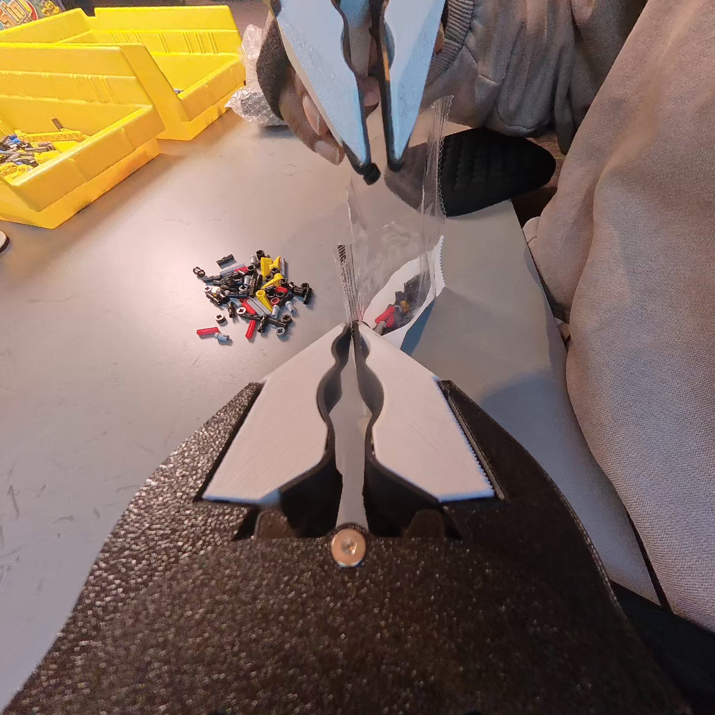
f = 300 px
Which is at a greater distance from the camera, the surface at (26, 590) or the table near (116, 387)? the table near (116, 387)
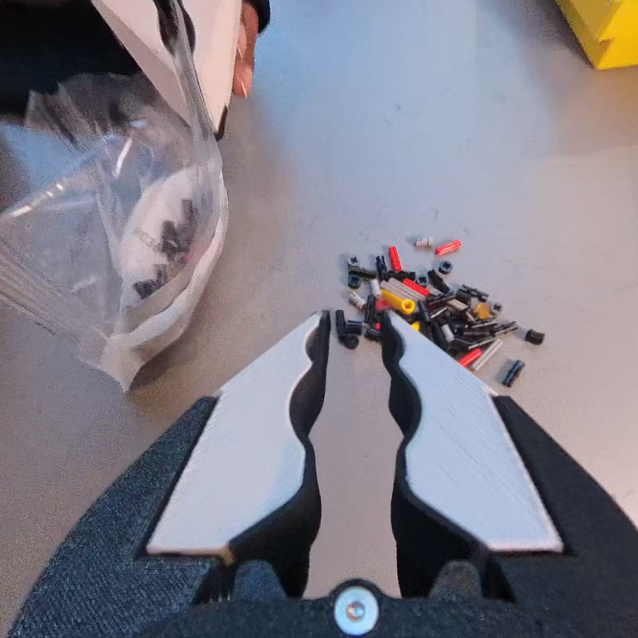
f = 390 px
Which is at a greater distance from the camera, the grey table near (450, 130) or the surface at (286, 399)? the grey table near (450, 130)
